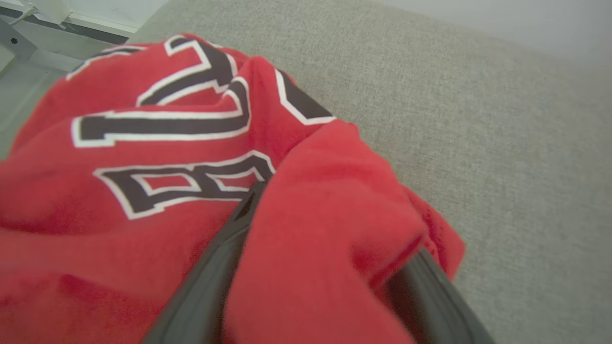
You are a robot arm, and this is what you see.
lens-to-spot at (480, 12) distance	26.6 cm
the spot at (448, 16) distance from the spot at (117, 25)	61.5 cm
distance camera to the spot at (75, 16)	45.3 cm
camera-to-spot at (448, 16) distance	28.4 cm
